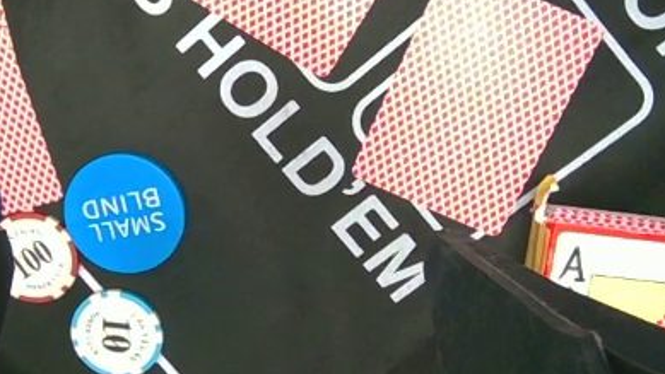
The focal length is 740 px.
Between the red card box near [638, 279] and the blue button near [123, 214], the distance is 19.5 cm.
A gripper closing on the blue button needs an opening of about 4.9 cm.
